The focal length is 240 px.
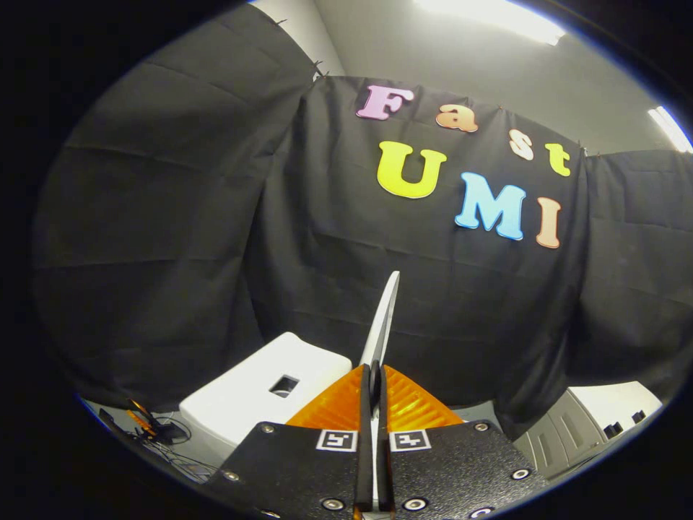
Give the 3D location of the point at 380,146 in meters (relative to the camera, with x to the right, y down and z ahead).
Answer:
(0.154, -0.666, 1.069)

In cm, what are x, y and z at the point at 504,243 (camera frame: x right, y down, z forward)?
(73.9, -10.2, 94.0)

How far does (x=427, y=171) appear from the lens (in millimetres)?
1027

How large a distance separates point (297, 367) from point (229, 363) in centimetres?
74.7

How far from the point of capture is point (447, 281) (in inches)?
38.15

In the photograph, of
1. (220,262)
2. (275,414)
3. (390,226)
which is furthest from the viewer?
(390,226)

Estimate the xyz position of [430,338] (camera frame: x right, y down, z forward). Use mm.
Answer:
(375, 410, 974)

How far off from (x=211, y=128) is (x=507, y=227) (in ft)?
4.602

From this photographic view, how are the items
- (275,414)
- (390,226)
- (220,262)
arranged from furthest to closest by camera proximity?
(390,226) > (220,262) > (275,414)

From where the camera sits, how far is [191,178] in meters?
0.679

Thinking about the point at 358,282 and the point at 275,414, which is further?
the point at 358,282

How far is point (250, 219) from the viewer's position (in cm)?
101.2

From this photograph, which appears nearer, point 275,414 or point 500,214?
point 275,414

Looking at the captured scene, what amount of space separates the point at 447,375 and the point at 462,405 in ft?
1.145

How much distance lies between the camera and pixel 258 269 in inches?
42.53

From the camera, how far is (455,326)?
0.960 meters

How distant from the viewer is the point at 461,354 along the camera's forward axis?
961 millimetres

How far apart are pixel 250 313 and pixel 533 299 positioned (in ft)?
4.719

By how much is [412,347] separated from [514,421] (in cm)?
104.6

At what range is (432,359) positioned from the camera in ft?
3.204

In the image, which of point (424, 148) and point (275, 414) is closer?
point (275, 414)

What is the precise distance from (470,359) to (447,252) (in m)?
0.627

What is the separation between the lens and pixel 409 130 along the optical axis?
1075mm
